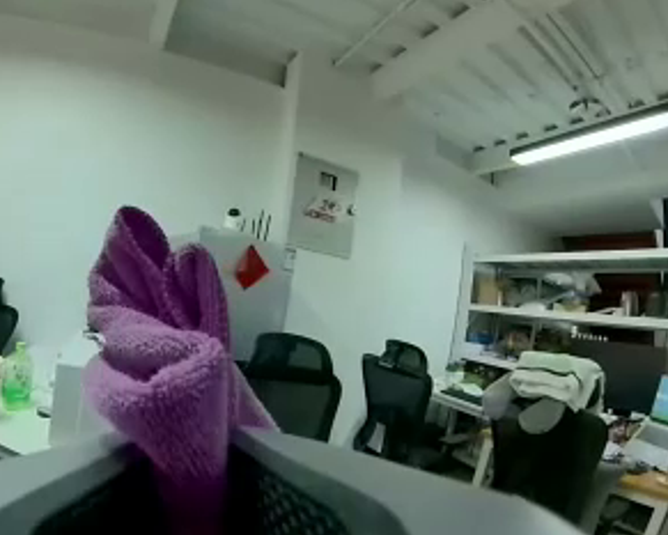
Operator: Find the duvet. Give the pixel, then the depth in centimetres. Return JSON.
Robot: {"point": null, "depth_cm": null}
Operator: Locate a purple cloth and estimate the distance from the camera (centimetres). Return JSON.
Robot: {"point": [168, 419], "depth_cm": 6}
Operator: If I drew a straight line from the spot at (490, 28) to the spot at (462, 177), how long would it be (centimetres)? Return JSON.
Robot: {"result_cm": 172}
